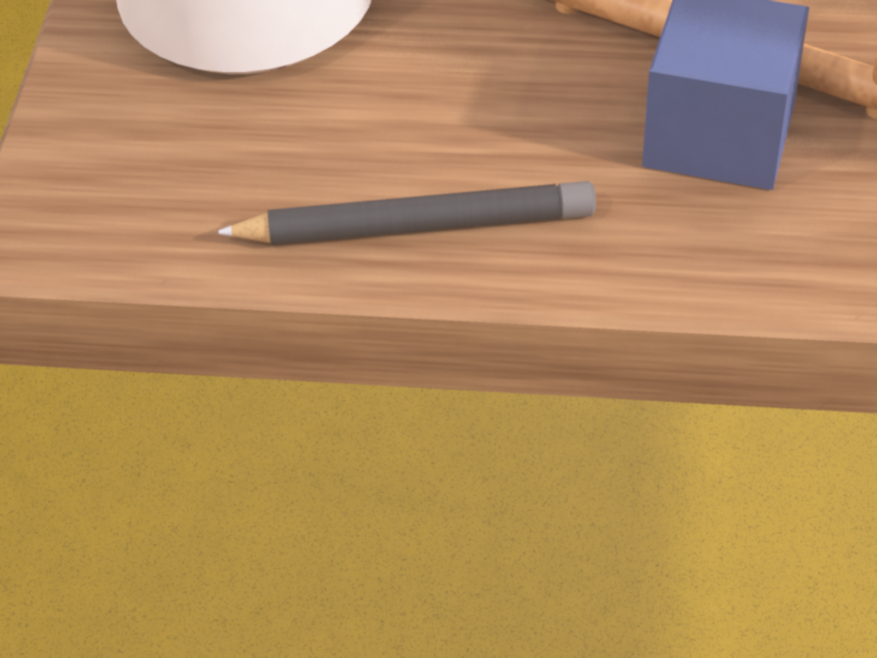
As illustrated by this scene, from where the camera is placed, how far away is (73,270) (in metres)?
0.46

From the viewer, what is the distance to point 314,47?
1.649 ft

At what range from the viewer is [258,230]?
461 mm

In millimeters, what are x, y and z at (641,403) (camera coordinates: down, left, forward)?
(59, -160, 1495)

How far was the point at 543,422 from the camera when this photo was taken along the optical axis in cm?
148.5

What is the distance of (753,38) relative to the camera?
0.46 m

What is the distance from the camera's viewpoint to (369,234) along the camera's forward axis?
1.521ft

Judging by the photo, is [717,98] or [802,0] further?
[802,0]

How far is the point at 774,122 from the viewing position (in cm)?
45.7

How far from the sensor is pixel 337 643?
135.8 cm

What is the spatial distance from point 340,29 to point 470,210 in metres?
0.07

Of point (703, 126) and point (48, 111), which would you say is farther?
point (48, 111)

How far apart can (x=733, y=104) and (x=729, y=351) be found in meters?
0.06

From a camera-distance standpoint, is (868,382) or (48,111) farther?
(48,111)

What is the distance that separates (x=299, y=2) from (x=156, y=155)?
2.13 inches

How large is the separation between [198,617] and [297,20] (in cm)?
93.9

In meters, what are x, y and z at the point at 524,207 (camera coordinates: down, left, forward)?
(-0.030, -0.021, 0.463)
